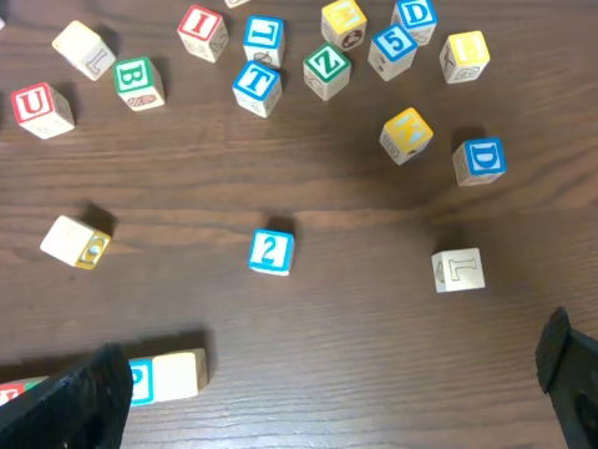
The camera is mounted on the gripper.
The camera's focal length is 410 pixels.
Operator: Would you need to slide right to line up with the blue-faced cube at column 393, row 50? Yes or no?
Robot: Yes
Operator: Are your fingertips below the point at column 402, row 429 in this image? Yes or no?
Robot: No
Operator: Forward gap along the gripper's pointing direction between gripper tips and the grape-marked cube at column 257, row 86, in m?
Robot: 0.276 metres
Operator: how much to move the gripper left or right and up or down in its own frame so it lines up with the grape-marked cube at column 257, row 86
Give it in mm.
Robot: 59 millimetres left; 35 millimetres up
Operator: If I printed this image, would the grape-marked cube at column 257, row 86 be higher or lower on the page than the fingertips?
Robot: Higher
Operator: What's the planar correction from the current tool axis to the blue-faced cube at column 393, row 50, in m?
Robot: 0.054 metres right; 0.062 metres up
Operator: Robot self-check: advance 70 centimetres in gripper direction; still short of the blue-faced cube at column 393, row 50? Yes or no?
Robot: No
